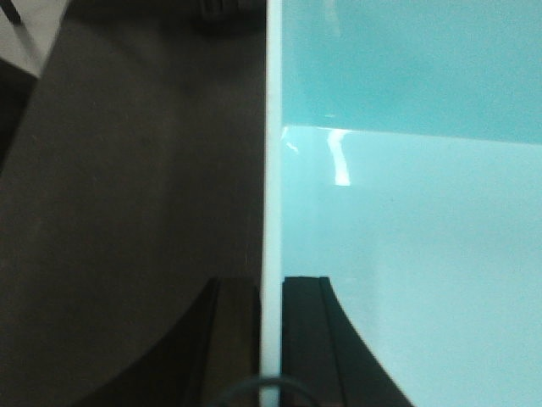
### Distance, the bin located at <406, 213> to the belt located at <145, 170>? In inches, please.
My estimate is 13.1 inches.

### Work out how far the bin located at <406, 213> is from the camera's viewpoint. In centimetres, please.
21.8 centimetres, roughly.

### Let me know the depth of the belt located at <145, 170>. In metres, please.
Depth: 0.476 metres.

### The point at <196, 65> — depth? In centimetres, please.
It's about 52.7 centimetres away.

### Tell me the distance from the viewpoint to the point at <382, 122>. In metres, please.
Somewhere near 0.236 metres.

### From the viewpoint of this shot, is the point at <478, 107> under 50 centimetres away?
Yes.

